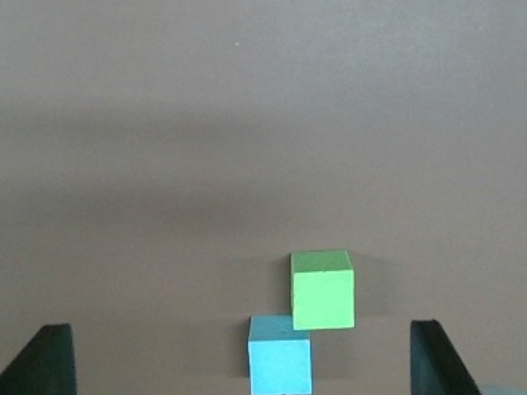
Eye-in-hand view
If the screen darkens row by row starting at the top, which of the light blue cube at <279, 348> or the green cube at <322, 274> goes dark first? The green cube.
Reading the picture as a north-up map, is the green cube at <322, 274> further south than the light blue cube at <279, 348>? No.
